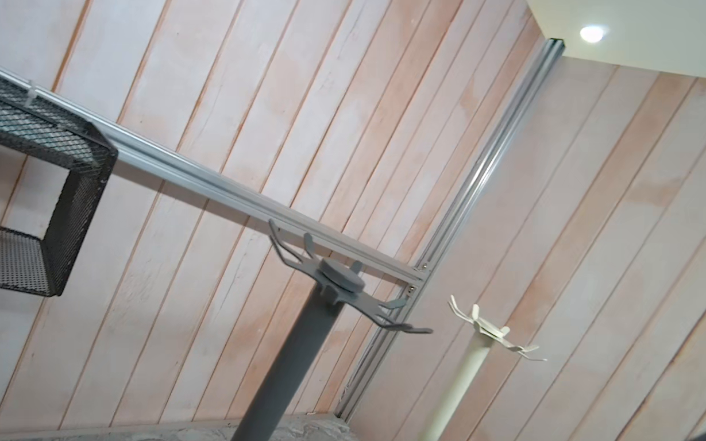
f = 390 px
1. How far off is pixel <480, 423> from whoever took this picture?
roughly 78.5 centimetres
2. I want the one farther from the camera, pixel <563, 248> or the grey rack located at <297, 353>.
pixel <563, 248>
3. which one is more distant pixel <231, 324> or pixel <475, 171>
pixel <475, 171>
